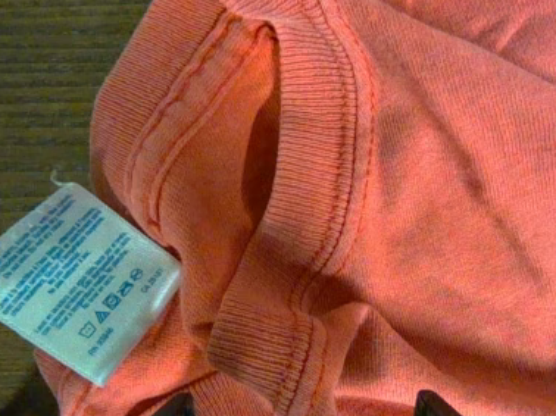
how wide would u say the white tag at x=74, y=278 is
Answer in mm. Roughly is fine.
38
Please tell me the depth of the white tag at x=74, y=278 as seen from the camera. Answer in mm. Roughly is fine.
101
